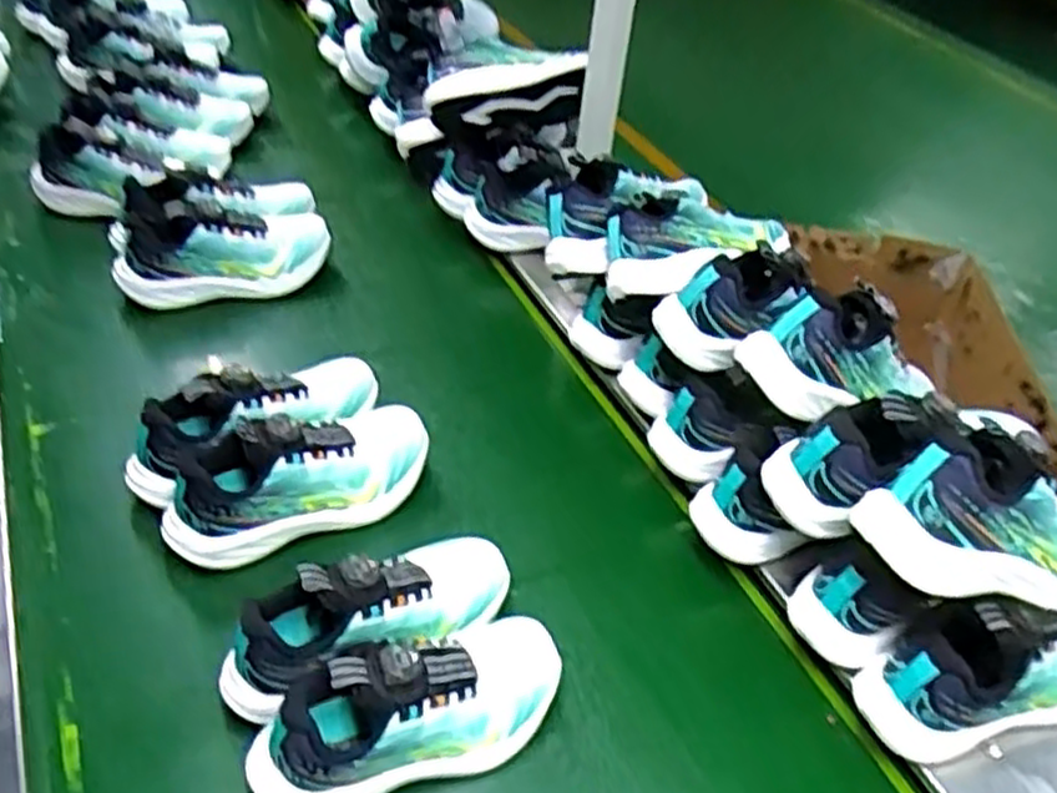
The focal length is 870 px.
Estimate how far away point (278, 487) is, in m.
0.724
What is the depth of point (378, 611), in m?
0.613
